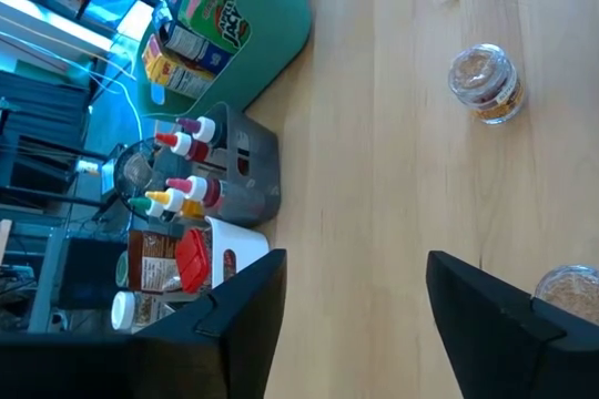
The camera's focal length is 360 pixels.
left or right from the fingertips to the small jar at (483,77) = Right.
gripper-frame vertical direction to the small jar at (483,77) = Up.
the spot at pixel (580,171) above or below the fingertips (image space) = Above.
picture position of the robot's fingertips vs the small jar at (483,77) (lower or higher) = Lower.
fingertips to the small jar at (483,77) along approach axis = 0.16 m.
